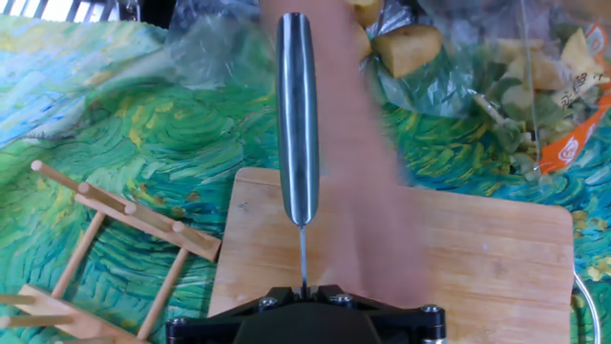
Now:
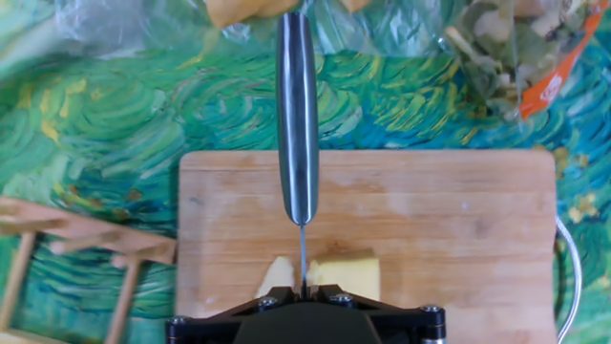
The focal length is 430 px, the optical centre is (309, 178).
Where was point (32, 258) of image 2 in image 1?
[96, 239]
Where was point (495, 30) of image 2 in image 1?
[519, 99]
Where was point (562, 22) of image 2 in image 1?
[578, 96]
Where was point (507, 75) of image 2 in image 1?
[529, 134]
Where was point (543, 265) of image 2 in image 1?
[561, 314]
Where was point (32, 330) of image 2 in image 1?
[80, 304]
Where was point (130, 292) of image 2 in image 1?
[171, 283]
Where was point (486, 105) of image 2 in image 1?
[509, 163]
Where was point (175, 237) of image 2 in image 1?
[220, 238]
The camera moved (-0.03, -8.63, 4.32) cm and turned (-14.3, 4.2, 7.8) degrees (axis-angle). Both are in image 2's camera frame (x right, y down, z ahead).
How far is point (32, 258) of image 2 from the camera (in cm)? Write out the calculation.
In image 1: (96, 239)
Lens distortion: small
With the camera's turn undone = (96, 239) rotated by (14.3, -4.2, -7.8) degrees = (62, 163)
Disparity in y = 163 - 258 = -95 px
Pixels from centre = 163 - 178 = -15 px
Depth = (focal length · move down - pixels from centre · move ahead) / disparity = (430 · (-8.63) - (-15) · 4.32) / (-95) = (-3710.9 - (-64.8)) / (-95) = -3646.1 / (-95) = 38.4 cm
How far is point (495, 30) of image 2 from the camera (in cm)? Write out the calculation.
In image 1: (519, 99)
Lens distortion: small
With the camera's turn undone = (519, 99) rotated by (14.3, -4.2, -7.8) degrees = (477, -43)
Disparity in y = -43 - 30 = -73 px
Pixels from centre = -43 - 178 = -221 px
Depth = (focal length · move down - pixels from centre · move ahead) / disparity = (430 · (-8.63) - (-221) · 4.32) / (-73) = (-3710.9 - (-954.72)) / (-73) = -2756.18 / (-73) = 37.8 cm
